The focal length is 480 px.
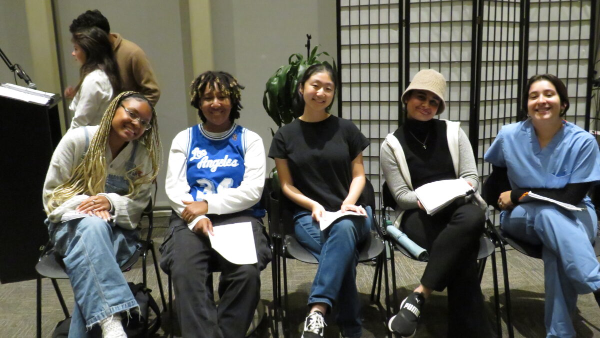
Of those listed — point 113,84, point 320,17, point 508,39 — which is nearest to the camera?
point 113,84

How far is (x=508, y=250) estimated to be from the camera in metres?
3.47

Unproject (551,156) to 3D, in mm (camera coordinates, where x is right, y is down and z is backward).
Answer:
(1223, -58, -2324)

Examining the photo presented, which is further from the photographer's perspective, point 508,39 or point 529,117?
point 508,39

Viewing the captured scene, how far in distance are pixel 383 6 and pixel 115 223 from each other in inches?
92.7

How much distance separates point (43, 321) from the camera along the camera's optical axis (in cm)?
258

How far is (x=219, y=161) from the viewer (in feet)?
7.80

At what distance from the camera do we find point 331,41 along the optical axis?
412 cm

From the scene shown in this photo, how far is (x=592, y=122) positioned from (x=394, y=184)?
8.81 ft

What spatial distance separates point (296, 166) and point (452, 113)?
67.1 inches

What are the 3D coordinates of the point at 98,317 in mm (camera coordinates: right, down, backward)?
(-814, 599, -1930)

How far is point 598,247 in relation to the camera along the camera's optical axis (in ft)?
7.47

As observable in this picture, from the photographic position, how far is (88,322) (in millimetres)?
1931

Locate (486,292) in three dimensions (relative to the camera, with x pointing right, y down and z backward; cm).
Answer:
(109, 72, -280)

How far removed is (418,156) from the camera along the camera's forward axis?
8.01ft

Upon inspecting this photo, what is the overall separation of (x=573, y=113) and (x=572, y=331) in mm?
2050

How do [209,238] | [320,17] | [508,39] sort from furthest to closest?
[320,17], [508,39], [209,238]

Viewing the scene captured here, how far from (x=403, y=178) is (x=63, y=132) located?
3174mm

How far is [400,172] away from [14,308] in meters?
2.31

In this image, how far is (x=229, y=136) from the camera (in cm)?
244

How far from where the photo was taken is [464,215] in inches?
86.0

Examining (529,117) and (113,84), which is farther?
(113,84)

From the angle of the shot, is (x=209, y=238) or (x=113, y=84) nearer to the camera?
(x=209, y=238)
